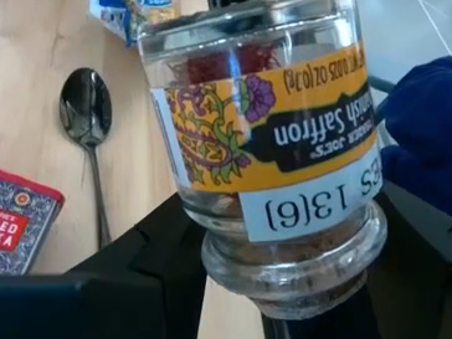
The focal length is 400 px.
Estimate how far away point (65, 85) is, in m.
0.337
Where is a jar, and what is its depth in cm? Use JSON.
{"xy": [253, 62], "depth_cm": 6.2}
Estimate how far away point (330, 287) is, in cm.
7.2
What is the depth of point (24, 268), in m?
0.226
